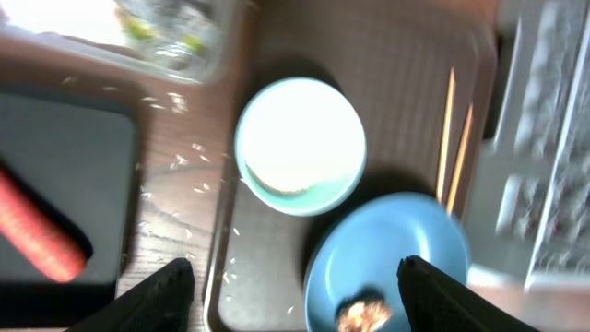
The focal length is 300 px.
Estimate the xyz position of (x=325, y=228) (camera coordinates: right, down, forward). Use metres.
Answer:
(0.032, 0.069, 0.335)

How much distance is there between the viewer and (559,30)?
312mm

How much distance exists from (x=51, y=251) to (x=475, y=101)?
0.47 m

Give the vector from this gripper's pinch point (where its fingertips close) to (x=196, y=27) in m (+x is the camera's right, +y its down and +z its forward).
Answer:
(-0.071, -0.133, 0.117)

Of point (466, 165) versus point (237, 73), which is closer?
point (237, 73)

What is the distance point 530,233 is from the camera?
0.31 metres

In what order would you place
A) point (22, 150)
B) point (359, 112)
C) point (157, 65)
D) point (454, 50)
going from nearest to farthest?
1. point (157, 65)
2. point (22, 150)
3. point (359, 112)
4. point (454, 50)

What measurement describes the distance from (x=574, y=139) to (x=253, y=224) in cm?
46.7

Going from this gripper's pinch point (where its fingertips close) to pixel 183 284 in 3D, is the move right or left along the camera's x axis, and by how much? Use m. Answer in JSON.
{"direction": "left", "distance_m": 0.033}

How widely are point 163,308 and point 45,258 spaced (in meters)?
0.24

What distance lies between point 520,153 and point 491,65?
0.391 feet

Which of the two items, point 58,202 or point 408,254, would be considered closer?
point 58,202

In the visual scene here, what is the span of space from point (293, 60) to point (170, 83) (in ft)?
0.40

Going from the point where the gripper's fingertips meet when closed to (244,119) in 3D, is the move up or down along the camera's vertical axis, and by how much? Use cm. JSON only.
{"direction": "up", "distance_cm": 7.2}

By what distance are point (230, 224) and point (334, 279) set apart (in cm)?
13.7

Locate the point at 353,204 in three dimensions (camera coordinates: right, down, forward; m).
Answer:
(0.064, 0.043, 0.342)

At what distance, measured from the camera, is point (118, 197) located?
0.894 ft

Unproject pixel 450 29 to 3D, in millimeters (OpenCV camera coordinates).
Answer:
(181, -161, 351)

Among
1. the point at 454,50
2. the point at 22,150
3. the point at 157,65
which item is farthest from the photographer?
the point at 454,50

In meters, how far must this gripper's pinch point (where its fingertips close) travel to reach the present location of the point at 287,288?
0.26

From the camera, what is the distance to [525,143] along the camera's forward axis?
32.4 centimetres

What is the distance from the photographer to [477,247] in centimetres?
35.5

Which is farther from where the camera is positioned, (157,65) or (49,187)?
(49,187)

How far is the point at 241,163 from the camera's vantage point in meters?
0.26

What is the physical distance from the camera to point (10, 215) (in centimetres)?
23.5

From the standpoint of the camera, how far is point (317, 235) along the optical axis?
334mm

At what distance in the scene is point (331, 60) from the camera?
1.033 feet
